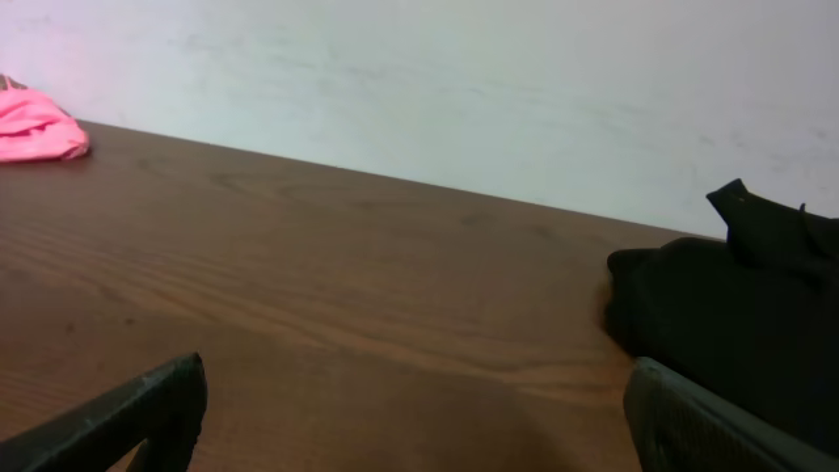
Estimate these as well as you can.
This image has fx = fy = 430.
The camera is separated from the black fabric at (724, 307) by 0.289 metres.
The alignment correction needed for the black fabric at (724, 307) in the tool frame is 0.210 metres to the right and 0.095 metres down.
